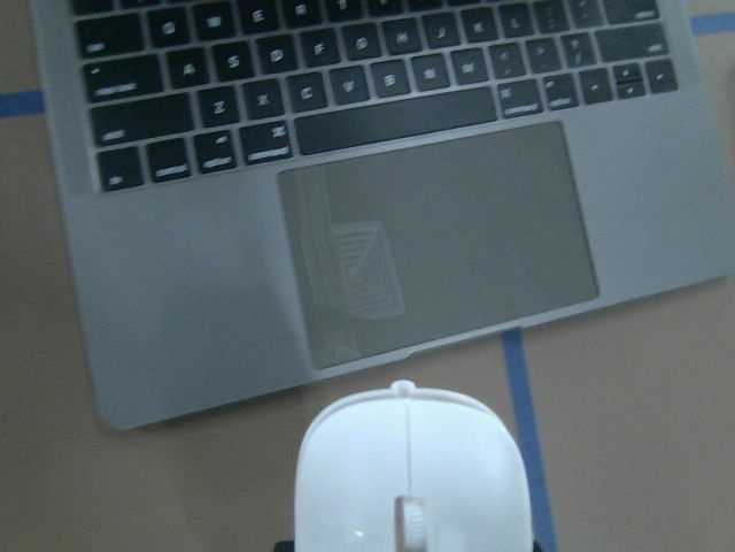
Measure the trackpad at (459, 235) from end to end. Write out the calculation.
Real span ≈ 13.5 cm
Opposite edges: (297, 270), (578, 210)
Span in the image = √((578 − 297)² + (270 − 210)²) = 287 px
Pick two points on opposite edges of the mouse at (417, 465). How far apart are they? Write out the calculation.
Real span ≈ 5.8 cm
Opposite edges: (298, 465), (523, 465)
Span in the image = 523 − 298 = 225 px
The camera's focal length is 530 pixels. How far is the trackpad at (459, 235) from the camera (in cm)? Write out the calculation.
Depth = focal length × real span / span in the image = 530 × 13.5 / 287 = 24.9 cm
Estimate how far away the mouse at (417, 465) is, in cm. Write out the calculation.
Depth = focal length × real span / span in the image = 530 × 5.8 / 225 = 13.7 cm
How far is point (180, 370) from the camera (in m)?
0.220
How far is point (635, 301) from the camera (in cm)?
26.0
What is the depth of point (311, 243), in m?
0.231
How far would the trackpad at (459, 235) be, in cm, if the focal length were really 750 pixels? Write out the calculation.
Depth = focal length × real span / span in the image = 750 × 13.5 / 287 = 35.3 cm
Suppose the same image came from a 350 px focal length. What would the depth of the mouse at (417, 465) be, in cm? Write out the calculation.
Depth = focal length × real span / span in the image = 350 × 5.8 / 225 = 9.0 cm
